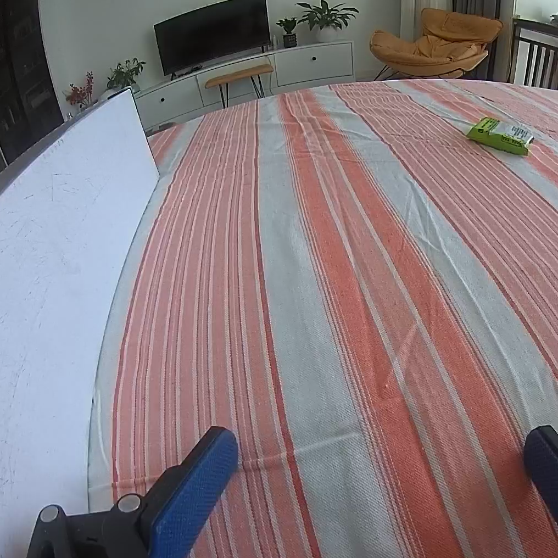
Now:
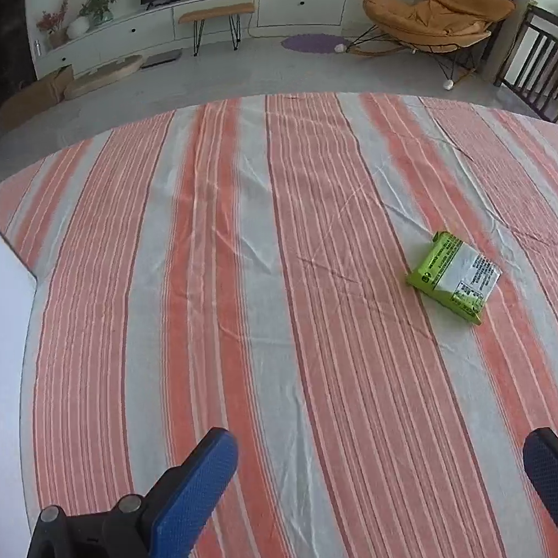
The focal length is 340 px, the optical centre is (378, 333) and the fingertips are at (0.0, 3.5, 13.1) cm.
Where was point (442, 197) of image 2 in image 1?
[479, 114]
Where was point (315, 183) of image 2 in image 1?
[388, 111]
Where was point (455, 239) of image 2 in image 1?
[494, 119]
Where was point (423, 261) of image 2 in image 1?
[476, 126]
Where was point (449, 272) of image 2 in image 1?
[496, 129]
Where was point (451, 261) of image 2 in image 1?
[496, 126]
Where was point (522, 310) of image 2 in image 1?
[557, 156]
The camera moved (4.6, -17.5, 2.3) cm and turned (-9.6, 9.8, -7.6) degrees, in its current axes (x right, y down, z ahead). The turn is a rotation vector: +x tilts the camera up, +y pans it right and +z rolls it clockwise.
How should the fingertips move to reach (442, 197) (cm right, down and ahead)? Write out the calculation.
In image 1: (479, 114)
Lens distortion: too large to triangulate
Depth by eye ≈ 27.0 cm
Right of the camera ≈ 5.5 cm
Down from the camera ≈ -11.5 cm
Offset = (right, down, depth) - fingertips = (5.5, -11.5, 27.0) - (0.0, 3.5, 13.1) = (5.5, -15.0, 13.9) cm
Between the fingers? no
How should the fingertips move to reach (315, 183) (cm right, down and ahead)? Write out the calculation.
In image 1: (388, 111)
Lens distortion: too large to triangulate
Depth by eye ≈ 24.7 cm
Right of the camera ≈ -5.0 cm
Down from the camera ≈ -11.9 cm
Offset = (right, down, depth) - fingertips = (-5.0, -11.9, 24.7) - (0.0, 3.5, 13.1) = (-5.0, -15.4, 11.6) cm
Between the fingers? no
